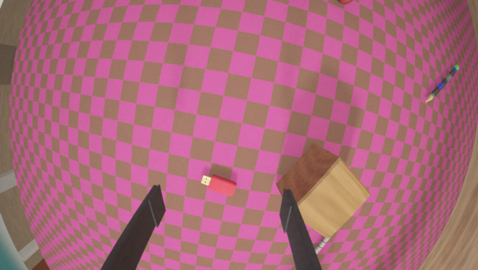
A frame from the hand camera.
Looking at the image, is the block situated on the gripper's left or right? Answer in JSON.
Answer:
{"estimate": "right"}
Lateral offset, tool tip to the pencil, in metres? Answer in JSON. Use signs: + is left.
Answer:
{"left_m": -0.283}
what correction lines the end effector up with pixel (49,77)? horizontal and vertical
I need it in metres. Answer in JSON. Positive means left and down.
Answer:
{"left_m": 0.215, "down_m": -0.097}
how far the plug at (219,184) from gripper fingers
I need it in metres. Answer in JSON.
Answer:
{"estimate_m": 0.039}
Tell me how to nudge the arm so it's aiming right at pixel (332,39). I need it in metres. Answer in JSON. Positive means left and down.
Answer:
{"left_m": -0.094, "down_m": -0.111}
How far apart sideways are the gripper tips and pixel (192,34), and in what direction, in metres? Answer in JSON. Use signs: + is left.
Answer:
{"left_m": 0.027}
Would moving the gripper 0.1 m in its pointing direction leave it still before the pencil? Answer in JSON.
Answer:
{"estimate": false}
In the image seen by the wrist camera, must the arm shift upward or downward to aim at the pencil? Answer in JSON.
Answer:
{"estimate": "up"}
